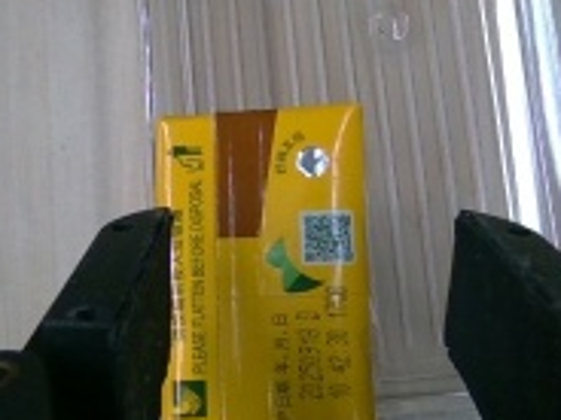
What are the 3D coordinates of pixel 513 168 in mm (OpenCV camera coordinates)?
(83, -15, 240)

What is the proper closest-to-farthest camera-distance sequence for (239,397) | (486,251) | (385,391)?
(486,251), (239,397), (385,391)

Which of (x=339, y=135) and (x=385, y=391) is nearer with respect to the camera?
(x=339, y=135)

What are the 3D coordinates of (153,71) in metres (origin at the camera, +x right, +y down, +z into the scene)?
(-0.048, -0.052, 0.247)

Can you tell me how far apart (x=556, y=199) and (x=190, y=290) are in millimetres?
163

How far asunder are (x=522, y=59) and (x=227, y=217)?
0.166 m

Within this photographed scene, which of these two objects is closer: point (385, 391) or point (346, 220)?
point (346, 220)

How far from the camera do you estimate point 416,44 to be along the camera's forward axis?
24.7 cm

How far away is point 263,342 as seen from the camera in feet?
0.397

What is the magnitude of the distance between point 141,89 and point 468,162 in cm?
12.2

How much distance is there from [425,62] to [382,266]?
0.077m

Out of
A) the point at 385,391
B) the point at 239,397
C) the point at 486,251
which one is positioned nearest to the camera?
the point at 486,251

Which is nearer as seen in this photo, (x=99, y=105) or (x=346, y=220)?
(x=346, y=220)

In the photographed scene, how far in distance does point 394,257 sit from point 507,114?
66 millimetres

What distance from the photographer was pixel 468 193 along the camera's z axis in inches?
9.40

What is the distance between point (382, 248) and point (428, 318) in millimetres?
29

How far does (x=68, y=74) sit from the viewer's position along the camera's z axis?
24.7 cm

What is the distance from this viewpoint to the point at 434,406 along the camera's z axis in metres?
0.228

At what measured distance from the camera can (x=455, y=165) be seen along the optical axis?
240 mm

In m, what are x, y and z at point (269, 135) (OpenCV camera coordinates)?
(-0.002, -0.014, 0.126)

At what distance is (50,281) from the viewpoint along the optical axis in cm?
23.5

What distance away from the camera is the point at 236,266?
12.3 cm

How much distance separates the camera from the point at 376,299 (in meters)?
0.234
